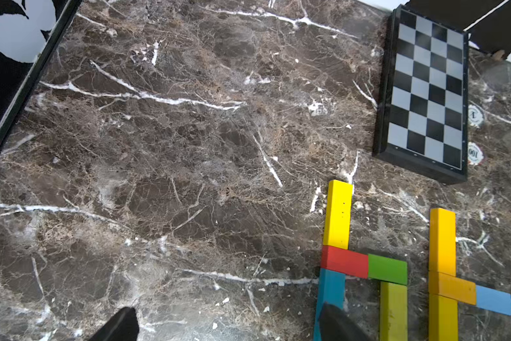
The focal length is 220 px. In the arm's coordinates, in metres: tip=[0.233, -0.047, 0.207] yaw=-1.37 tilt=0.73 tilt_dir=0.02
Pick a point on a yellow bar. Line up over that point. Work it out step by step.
Yellow bar: at (392, 332)
Spot straight below the gripper: (201, 272)
Offset right in the image ≈ 0.250 m
Offset up in the image ≈ -0.073 m
Image right, in the arm's axes = (cos(yaw), sin(yaw)) = (cos(-1.37), sin(-1.37)) = (0.199, -0.980)
Image up, in the arm's axes = (-sin(yaw), cos(yaw)) = (0.980, 0.199)
Move = offset right × image right + offset up × image up = 0.250 × (0.199, -0.980) + (-0.073) × (0.980, 0.199) = (-0.022, -0.260) m
New position = tip + move = (0.233, -0.047) + (-0.022, -0.260) = (0.211, -0.307) m
Distance to move = √((-0.022)² + (-0.260)²) = 0.261 m
Lined up to begin with (within 0.02 m)? 0.261 ≥ 0.02, so no
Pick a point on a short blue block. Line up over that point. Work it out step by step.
Short blue block: at (331, 289)
Spot straight below the gripper: (201, 272)
Offset right in the image ≈ 0.169 m
Offset up in the image ≈ -0.021 m
Image right, in the arm's axes = (cos(yaw), sin(yaw)) = (cos(-1.37), sin(-1.37)) = (0.199, -0.980)
Image up, in the arm's axes = (-sin(yaw), cos(yaw)) = (0.980, 0.199)
Move = offset right × image right + offset up × image up = 0.169 × (0.199, -0.980) + (-0.021) × (0.980, 0.199) = (0.013, -0.170) m
New position = tip + move = (0.233, -0.047) + (0.013, -0.170) = (0.246, -0.217) m
Distance to move = √(0.013² + (-0.170)²) = 0.170 m
Lined up to begin with (within 0.02 m)? 0.170 ≥ 0.02, so no
